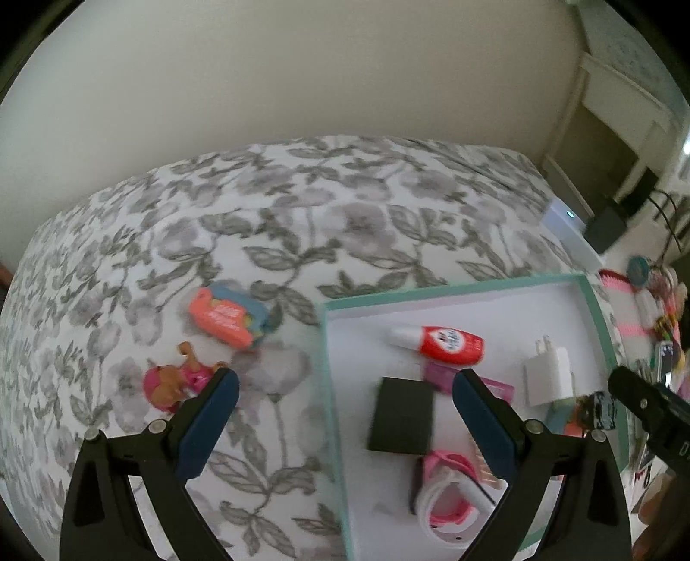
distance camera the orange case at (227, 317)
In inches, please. 7.8 in
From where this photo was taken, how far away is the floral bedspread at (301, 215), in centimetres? 25.9 cm
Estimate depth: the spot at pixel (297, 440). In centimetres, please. 17.4 cm
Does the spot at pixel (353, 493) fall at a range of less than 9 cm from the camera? no
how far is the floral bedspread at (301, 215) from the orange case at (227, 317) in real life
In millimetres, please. 127 mm
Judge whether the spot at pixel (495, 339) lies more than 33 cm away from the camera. no
